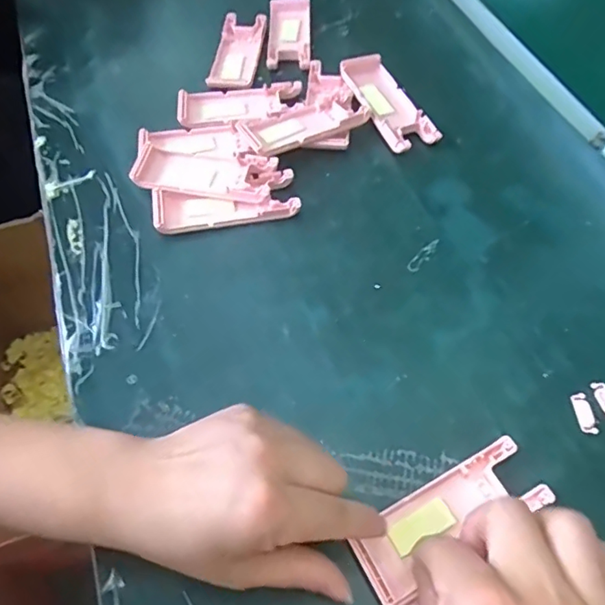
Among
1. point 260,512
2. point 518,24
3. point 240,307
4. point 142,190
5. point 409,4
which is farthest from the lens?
point 518,24

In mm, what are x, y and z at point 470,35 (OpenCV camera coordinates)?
(154, -244, 473)

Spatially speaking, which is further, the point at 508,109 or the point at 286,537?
the point at 508,109

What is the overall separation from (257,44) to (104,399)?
0.356m

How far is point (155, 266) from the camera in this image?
1.188 ft

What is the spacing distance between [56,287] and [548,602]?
1.078 feet

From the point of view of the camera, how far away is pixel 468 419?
30.3 centimetres

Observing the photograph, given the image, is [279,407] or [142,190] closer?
[279,407]

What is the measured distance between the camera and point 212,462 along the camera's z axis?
226 millimetres

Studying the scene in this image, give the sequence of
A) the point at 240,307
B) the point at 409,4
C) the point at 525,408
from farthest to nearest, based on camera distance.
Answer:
the point at 409,4, the point at 240,307, the point at 525,408

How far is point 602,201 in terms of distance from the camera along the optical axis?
0.374 m

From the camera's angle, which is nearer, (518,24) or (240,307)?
(240,307)

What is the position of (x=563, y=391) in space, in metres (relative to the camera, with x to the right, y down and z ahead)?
(0.157, 0.053, 0.311)

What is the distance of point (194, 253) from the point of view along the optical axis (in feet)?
1.204

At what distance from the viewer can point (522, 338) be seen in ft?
1.089

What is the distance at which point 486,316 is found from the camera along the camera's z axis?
34.1 cm

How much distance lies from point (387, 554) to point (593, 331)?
191mm

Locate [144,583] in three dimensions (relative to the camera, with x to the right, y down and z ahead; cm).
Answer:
(-8.0, 14.2, 26.0)

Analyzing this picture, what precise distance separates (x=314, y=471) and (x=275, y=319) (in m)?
0.130

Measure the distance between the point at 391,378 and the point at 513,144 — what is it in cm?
22.5

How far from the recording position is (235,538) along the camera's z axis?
0.209 m

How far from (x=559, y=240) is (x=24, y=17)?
56.5 centimetres

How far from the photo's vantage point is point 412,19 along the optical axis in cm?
50.1
